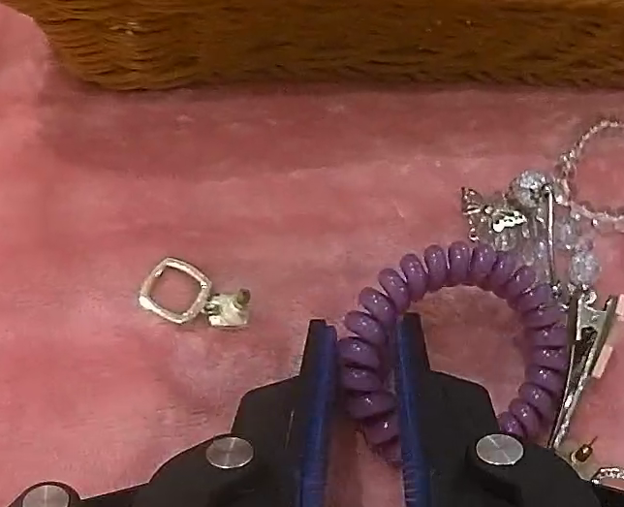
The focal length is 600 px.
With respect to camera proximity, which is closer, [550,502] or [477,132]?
[550,502]

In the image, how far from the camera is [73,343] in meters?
0.125

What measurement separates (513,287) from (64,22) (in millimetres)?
130

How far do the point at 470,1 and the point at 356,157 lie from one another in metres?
0.054

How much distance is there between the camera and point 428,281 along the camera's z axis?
131 mm

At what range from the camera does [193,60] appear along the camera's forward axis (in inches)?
6.43

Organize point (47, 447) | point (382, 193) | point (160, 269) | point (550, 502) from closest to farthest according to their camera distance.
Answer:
point (550, 502) → point (47, 447) → point (160, 269) → point (382, 193)

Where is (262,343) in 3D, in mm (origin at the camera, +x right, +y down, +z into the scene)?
(-11, 20, 131)

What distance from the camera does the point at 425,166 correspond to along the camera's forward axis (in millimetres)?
168

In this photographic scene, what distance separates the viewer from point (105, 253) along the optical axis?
0.139 m

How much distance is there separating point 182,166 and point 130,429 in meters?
0.073

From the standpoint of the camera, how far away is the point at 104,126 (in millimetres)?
163

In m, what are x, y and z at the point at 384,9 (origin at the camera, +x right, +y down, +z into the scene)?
(0.019, -0.065, 0.150)

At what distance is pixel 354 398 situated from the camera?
0.119 m

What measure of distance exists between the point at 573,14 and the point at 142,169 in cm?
13.2

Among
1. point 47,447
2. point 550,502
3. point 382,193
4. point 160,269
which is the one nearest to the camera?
point 550,502

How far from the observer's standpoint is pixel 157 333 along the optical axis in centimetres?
12.9

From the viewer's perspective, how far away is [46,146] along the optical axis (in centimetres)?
15.6

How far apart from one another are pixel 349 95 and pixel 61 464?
5.28 inches

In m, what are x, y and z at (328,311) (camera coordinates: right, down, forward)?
(0.004, 0.013, 0.138)

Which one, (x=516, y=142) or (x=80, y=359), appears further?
(x=516, y=142)

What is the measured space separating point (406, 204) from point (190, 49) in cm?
7.4

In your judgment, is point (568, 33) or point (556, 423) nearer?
point (556, 423)
